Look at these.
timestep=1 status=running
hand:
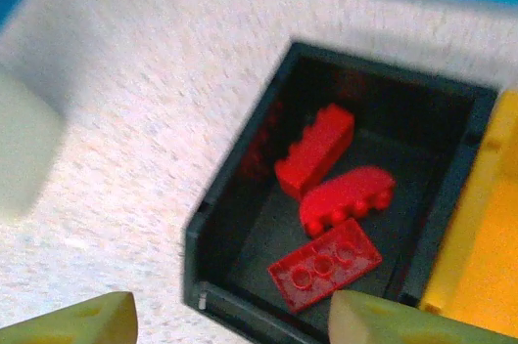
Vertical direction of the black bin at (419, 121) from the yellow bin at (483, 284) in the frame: up
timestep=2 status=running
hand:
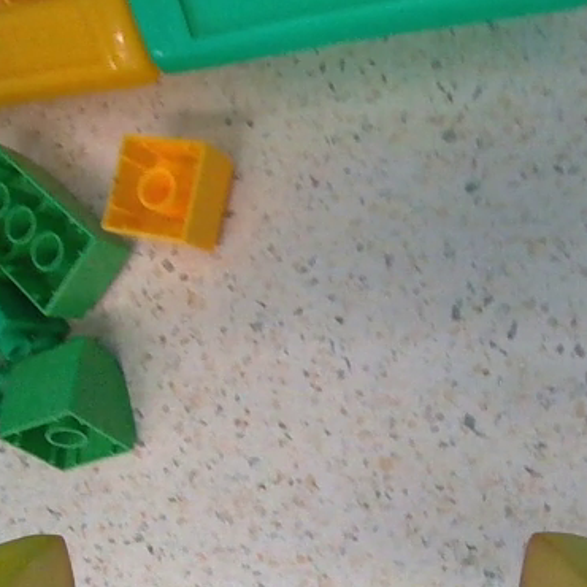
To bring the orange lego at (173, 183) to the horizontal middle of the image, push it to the right.
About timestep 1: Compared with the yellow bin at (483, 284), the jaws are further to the left in the image.
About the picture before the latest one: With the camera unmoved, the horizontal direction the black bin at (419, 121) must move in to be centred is left.
